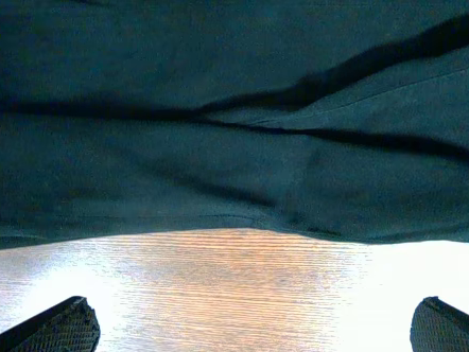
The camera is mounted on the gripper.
side shift to align with the dark fabric located at 367,121 (millimeters; count right as positive) ... 72
the dark fabric located at 367,121 forward offset from the gripper tips along the approach axis (millimeters) ... 146
Camera frame vertical offset sign from the gripper's centerline for the dark fabric located at 367,121 ... up
